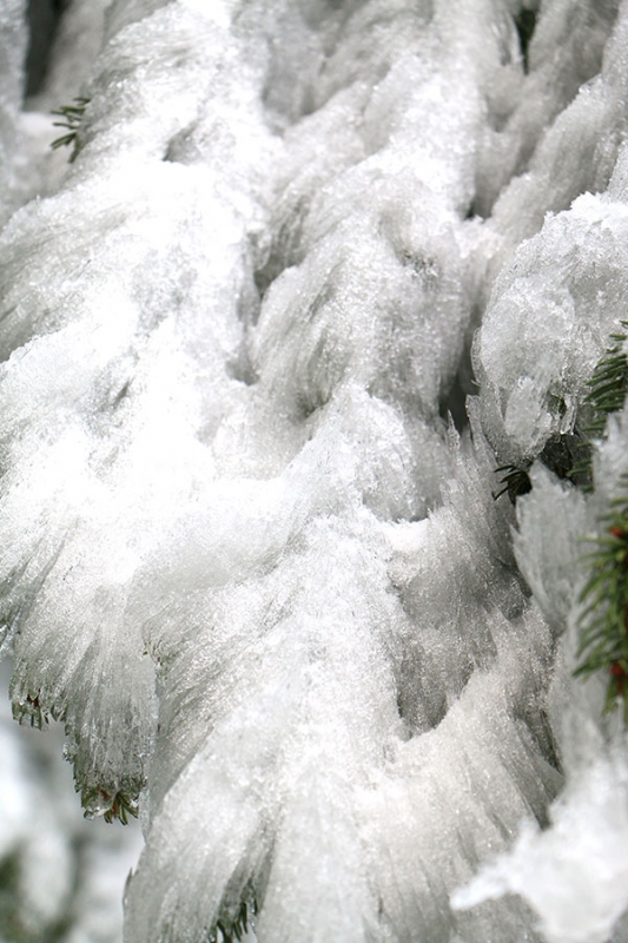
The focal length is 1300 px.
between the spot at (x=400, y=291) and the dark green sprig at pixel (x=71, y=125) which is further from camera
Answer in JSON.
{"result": "dark green sprig at pixel (x=71, y=125)"}
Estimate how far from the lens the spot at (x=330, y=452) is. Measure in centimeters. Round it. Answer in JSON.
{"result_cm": 49}
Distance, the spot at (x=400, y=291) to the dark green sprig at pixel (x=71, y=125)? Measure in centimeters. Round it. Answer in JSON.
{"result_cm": 20}
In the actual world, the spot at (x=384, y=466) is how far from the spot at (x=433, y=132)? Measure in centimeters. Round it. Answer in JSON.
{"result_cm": 16}
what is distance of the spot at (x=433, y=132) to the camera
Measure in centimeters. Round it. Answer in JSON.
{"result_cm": 57}
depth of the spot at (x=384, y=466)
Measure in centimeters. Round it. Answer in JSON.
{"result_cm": 50}
